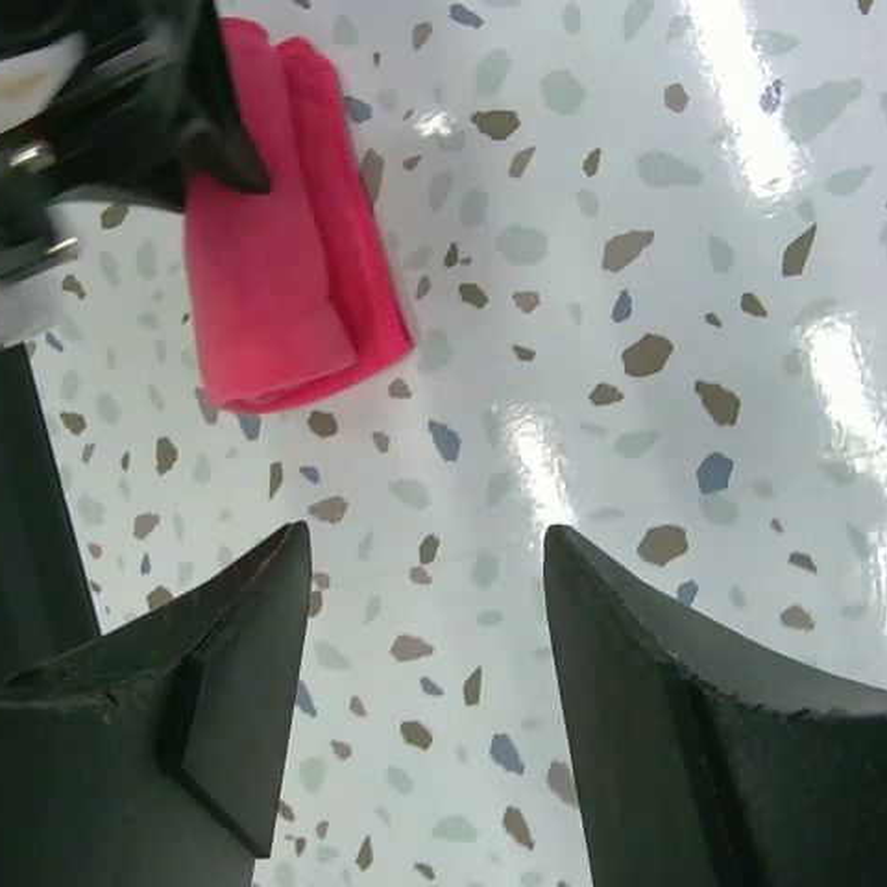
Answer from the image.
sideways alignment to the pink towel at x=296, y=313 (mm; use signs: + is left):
+52
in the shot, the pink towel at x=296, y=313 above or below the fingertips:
above
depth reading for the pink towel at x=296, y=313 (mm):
283
